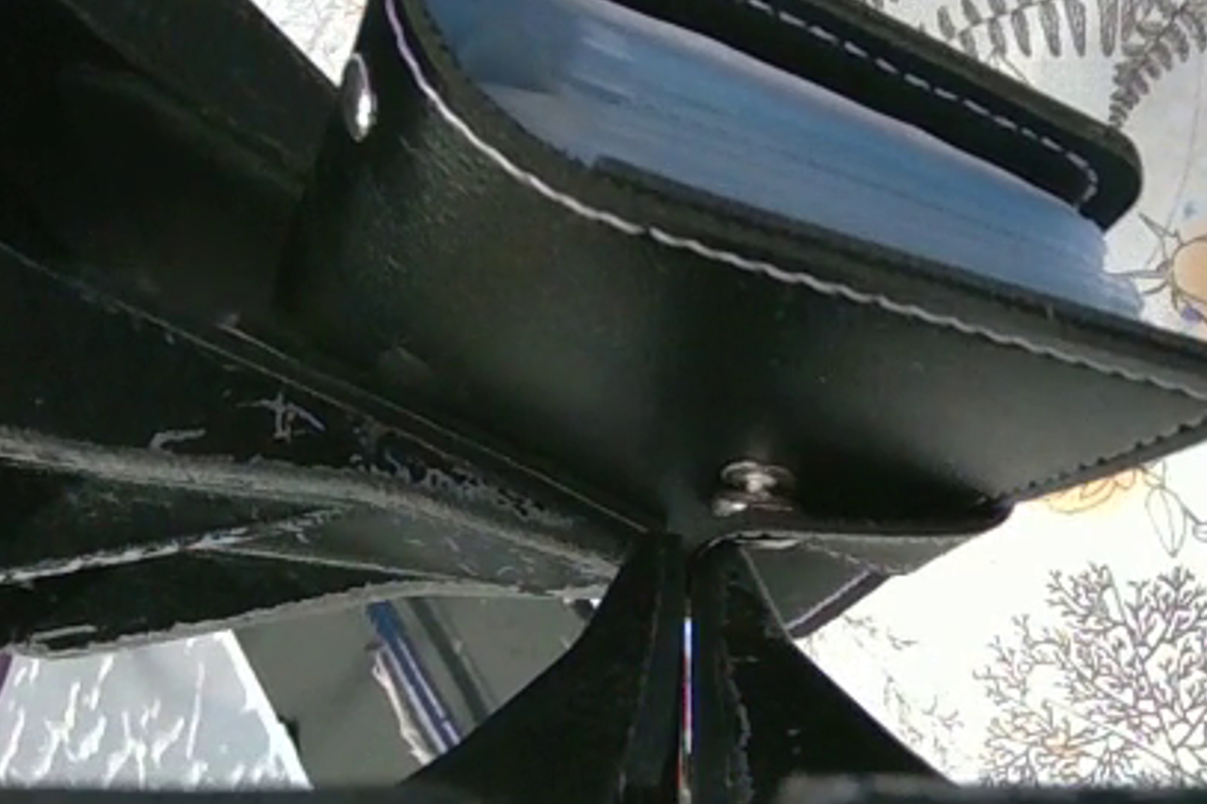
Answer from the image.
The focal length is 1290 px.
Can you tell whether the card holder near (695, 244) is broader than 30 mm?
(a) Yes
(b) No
a
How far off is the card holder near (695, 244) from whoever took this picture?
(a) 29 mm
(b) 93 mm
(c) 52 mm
b
